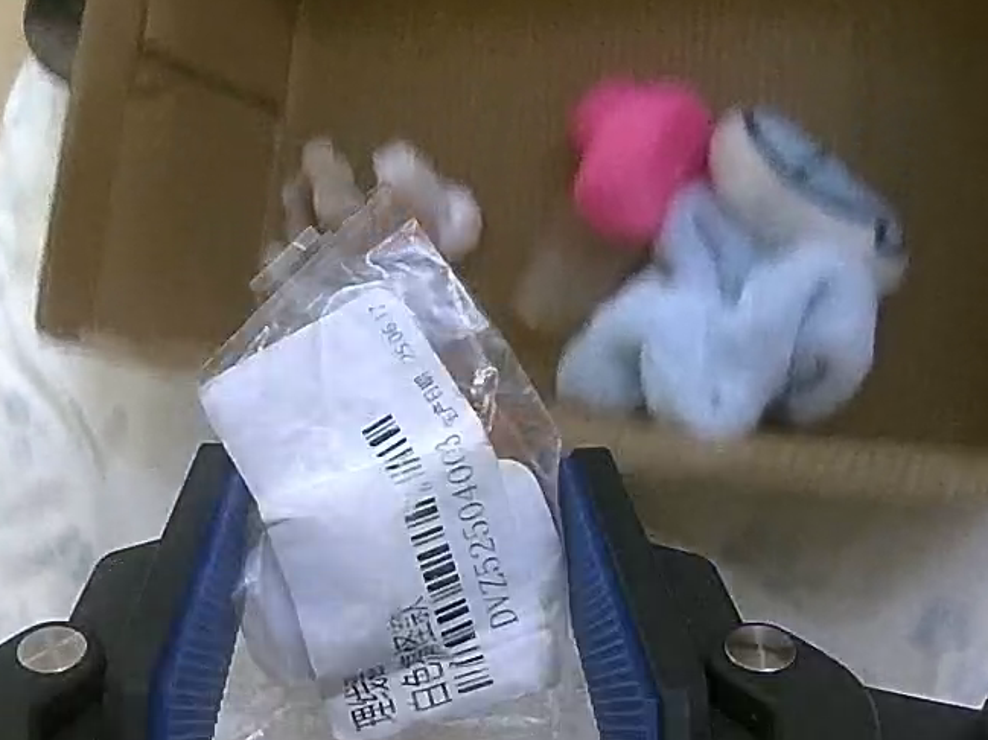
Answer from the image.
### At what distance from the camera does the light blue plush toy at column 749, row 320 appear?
20.9 cm

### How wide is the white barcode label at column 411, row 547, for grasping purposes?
3.3 cm

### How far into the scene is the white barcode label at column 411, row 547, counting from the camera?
11.5 cm

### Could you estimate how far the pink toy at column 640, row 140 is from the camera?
25.3 cm

